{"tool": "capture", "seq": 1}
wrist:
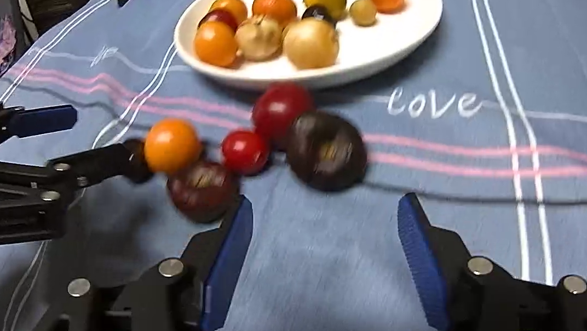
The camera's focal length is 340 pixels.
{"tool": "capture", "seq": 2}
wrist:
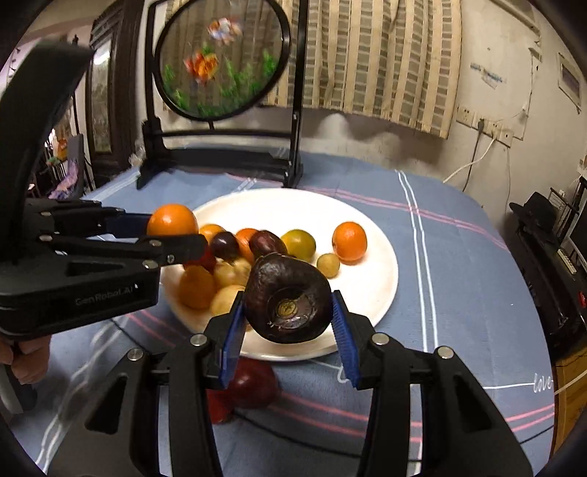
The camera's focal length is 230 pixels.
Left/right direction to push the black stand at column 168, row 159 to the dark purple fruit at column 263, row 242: right.
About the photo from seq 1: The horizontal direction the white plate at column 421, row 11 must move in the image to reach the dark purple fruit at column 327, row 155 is left.
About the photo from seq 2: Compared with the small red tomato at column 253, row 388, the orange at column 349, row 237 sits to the right in the photo.
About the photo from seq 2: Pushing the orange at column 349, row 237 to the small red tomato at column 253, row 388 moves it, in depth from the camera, closer
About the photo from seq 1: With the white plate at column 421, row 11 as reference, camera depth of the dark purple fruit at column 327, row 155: closer.
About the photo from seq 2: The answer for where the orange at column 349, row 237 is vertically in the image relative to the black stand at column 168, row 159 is down.
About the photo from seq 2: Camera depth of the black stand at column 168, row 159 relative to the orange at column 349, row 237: farther.
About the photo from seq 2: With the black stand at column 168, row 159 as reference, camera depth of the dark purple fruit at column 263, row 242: closer.
